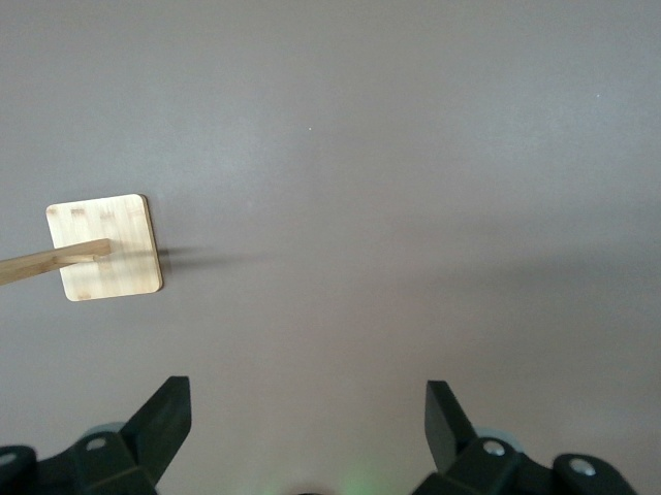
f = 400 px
Distance between the surface at (x=321, y=401) and the surface at (x=163, y=32) please
=> around 63.6 centimeters
the depth at the surface at (x=321, y=401)?
=> around 68.3 centimeters
Determine whether the surface at (x=163, y=32) is positioned at a distance of less than 100 centimeters from the camera. True or false?
=> true
